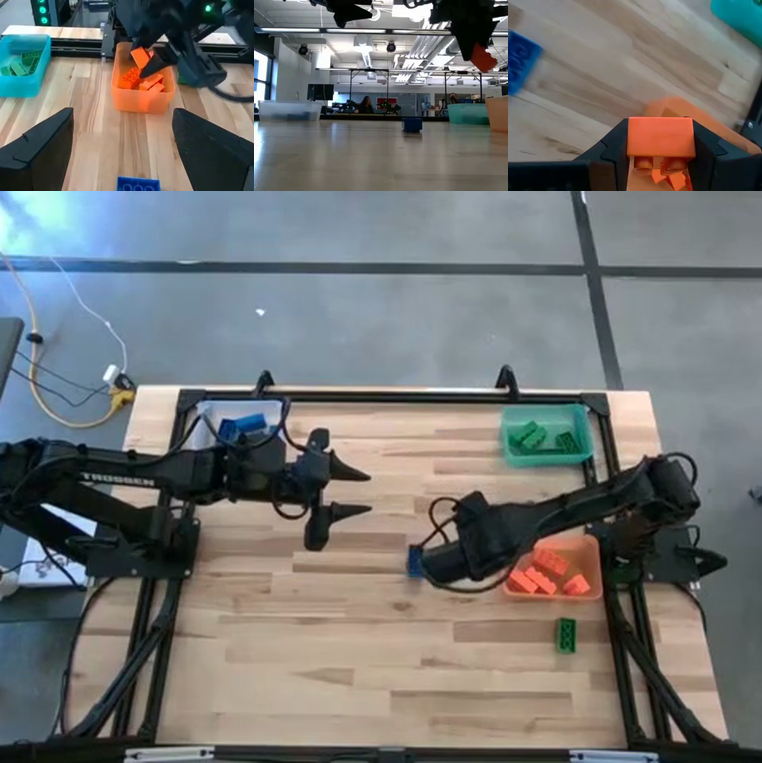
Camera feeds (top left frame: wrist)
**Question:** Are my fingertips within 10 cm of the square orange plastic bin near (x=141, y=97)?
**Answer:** Nope.

